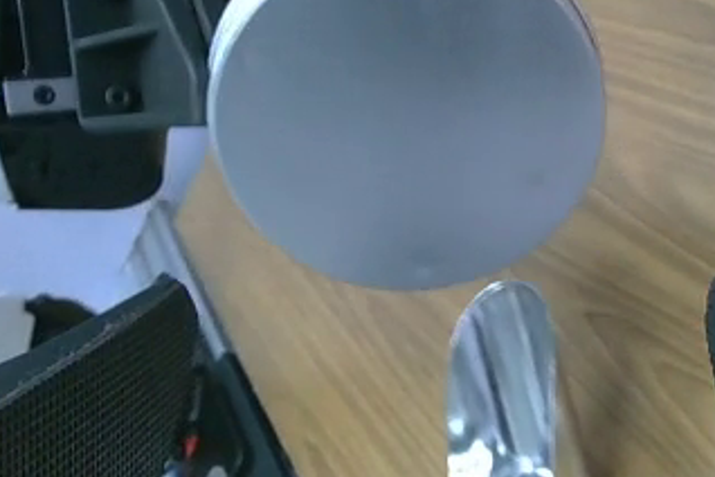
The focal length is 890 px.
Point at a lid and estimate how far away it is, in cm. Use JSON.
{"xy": [408, 84], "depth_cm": 17.6}
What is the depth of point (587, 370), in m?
0.363
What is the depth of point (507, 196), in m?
0.192
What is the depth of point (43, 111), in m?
0.245
